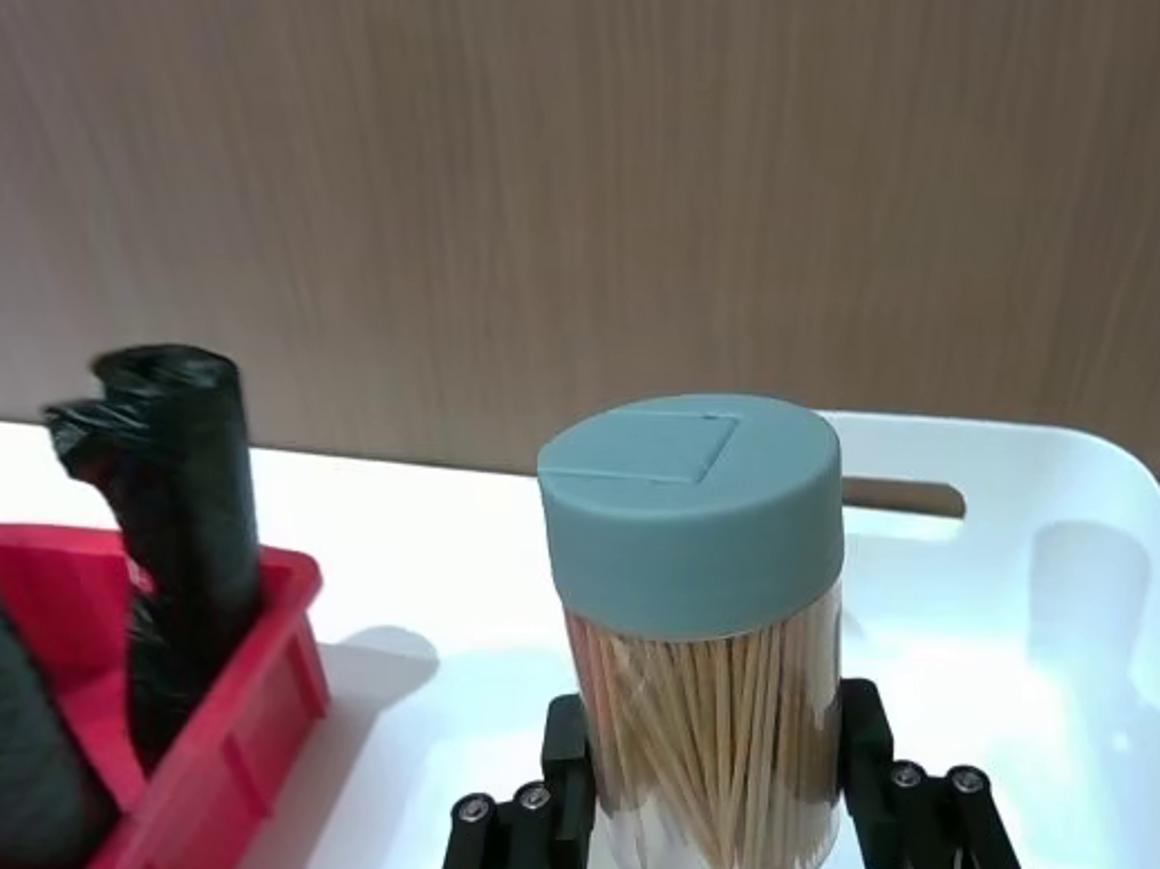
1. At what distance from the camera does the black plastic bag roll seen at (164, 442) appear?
around 27.3 cm
